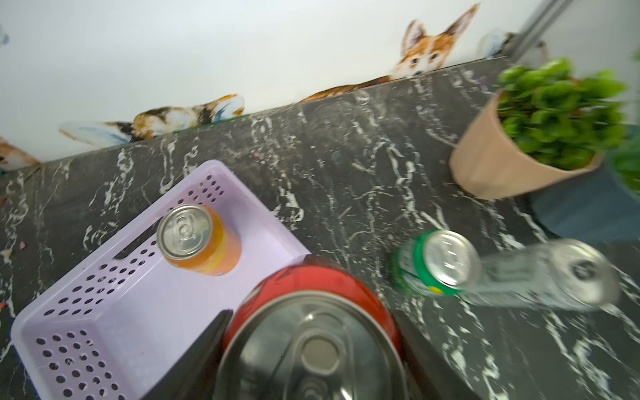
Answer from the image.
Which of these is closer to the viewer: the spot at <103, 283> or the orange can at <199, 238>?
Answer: the orange can at <199, 238>
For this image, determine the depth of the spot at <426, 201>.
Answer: about 37.8cm
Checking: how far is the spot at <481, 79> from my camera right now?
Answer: about 49.1cm
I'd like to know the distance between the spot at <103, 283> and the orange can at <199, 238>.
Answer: about 15.6cm
